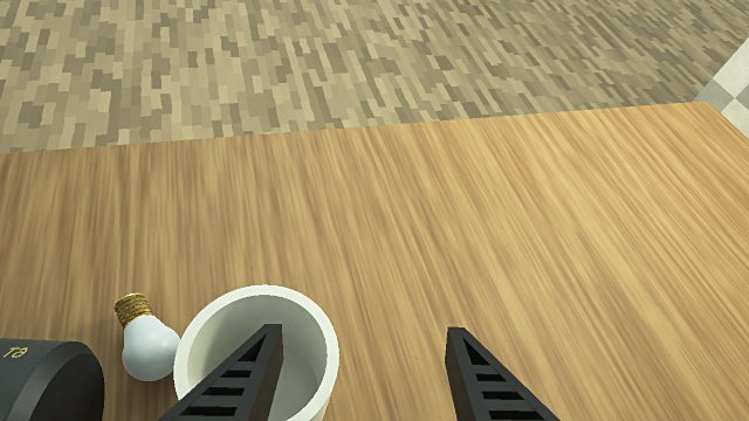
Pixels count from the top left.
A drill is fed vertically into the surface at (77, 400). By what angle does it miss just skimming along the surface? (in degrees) 0
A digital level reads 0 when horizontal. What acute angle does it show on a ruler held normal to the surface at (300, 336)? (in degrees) 1
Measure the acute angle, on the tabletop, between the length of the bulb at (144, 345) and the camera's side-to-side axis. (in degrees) 53
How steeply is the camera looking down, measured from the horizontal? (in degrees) 51
